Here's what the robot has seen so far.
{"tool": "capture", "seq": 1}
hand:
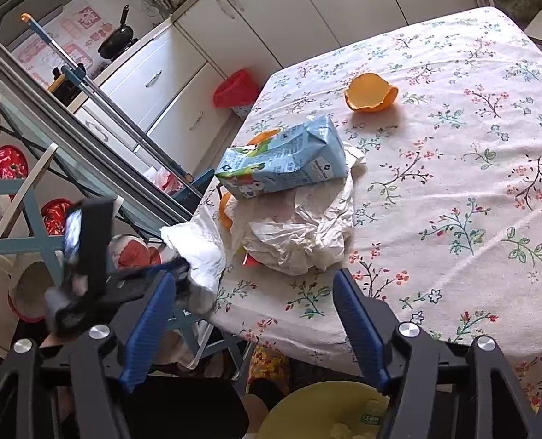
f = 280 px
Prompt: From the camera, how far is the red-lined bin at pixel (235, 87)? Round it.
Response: About 138 centimeters from the camera.

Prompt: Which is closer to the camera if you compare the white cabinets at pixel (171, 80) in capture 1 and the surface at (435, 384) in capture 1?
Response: The surface at (435, 384) in capture 1 is the nearer one.

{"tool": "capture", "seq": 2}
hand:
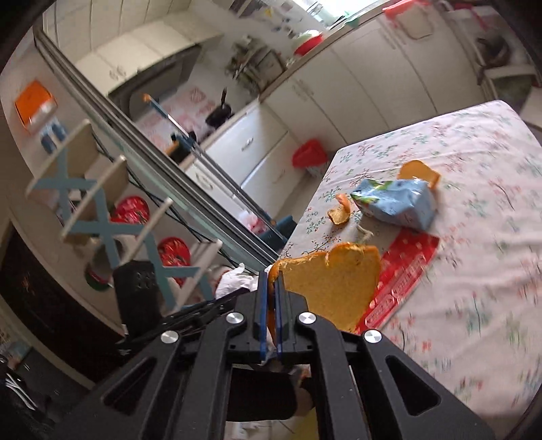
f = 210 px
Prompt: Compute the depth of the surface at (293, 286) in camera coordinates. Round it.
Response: The surface at (293, 286) sits about 13 centimeters away.

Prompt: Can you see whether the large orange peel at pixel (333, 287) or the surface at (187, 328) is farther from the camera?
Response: It would be the surface at (187, 328).

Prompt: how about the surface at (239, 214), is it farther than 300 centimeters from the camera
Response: No

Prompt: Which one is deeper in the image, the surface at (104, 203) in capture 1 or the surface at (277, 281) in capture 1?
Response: the surface at (277, 281) in capture 1

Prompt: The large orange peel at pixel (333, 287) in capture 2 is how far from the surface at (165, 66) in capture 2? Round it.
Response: ~186 centimeters

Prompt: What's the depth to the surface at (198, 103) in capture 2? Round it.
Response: That's 171 centimeters.

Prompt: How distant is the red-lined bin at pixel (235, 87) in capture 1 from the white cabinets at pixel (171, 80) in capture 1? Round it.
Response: They're about 36 centimeters apart.

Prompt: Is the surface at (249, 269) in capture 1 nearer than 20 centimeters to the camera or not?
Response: No

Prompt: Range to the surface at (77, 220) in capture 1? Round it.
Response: The camera is 19 centimeters from the surface at (77, 220) in capture 1.

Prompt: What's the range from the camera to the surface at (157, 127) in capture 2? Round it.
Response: The surface at (157, 127) in capture 2 sits about 153 centimeters away.

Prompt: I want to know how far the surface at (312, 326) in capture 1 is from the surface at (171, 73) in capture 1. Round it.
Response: Straight line: 152 centimeters.

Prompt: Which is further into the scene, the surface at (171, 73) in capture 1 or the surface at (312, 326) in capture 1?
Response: The surface at (171, 73) in capture 1, it's more distant.

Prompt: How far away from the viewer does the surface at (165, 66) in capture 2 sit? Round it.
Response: Roughly 111 centimeters.

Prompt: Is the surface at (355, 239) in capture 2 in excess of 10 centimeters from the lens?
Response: Yes

